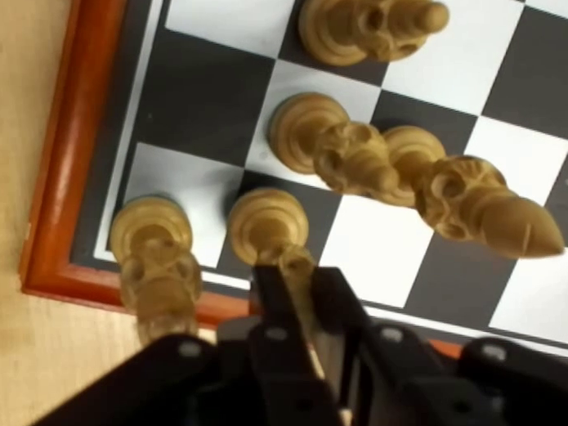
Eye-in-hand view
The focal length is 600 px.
(1) From where the camera stands, is point 347,335 or the chessboard at 387,267 closer? Tell me briefly.
Solution: Should be point 347,335.
(2) From where the camera stands, is point 204,14 or point 567,148 closer? Tell me briefly.
Solution: Should be point 204,14.
(3) From where the camera stands, is point 349,170 or point 99,104 closer? Tell me briefly.
Solution: Should be point 349,170.
(4) From where the camera stands, is point 347,293 or point 566,40 closer? Tell me briefly.
Solution: Should be point 347,293.
